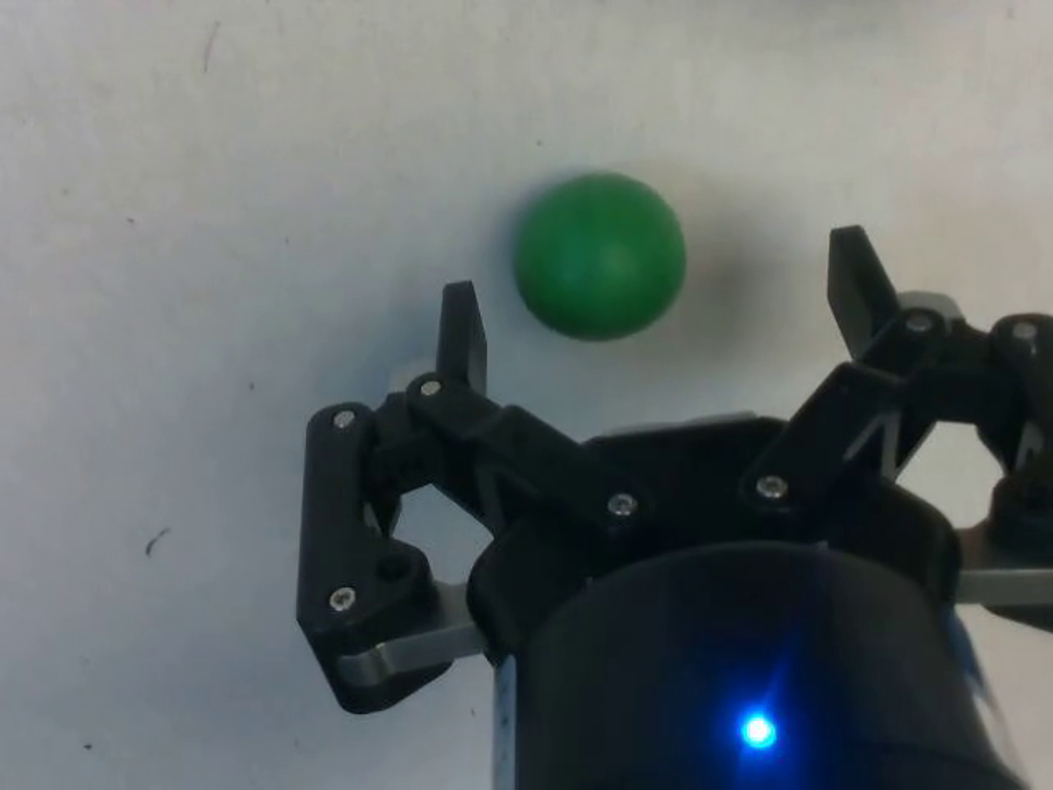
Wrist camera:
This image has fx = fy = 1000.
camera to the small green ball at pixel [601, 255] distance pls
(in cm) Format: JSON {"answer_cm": 24}
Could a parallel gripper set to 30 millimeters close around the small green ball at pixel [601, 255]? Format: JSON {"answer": false}
